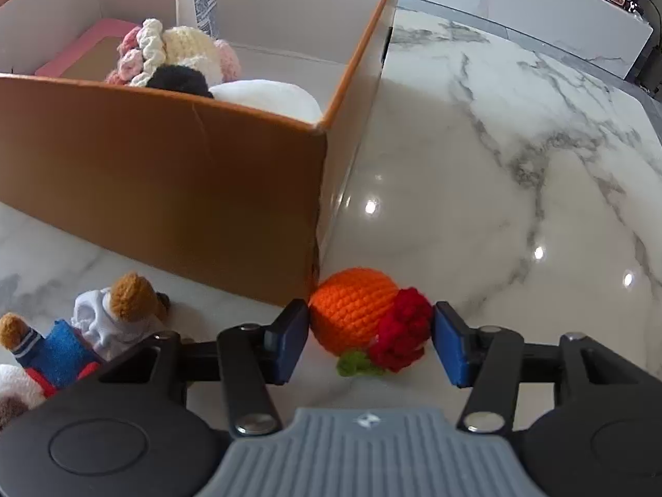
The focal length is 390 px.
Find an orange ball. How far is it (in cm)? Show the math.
Position in the image: (347, 305)
Endpoints: (325, 348), (369, 269)
Size in the image = sqrt((369 - 325)**2 + (348 - 269)**2) = 90 px
Physical size ~ 3.4 cm
Depth = focal length * physical size / size in the image = 390 * 3.4 / 90 = 14.7 cm
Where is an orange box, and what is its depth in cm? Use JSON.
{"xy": [217, 193], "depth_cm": 11.8}
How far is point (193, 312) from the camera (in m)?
0.173
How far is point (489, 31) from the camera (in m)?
1.341
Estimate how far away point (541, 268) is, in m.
0.227
